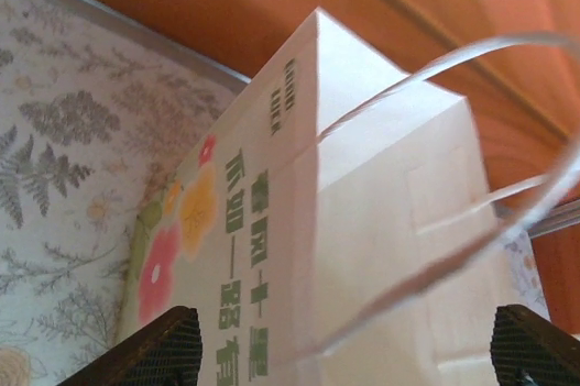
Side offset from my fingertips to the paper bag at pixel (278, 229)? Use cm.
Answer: The lateral shift required before the jaws line up with the paper bag is 2.6 cm to the left.
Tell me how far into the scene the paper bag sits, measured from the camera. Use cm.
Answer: Measured from the camera, the paper bag is 16.6 cm away.
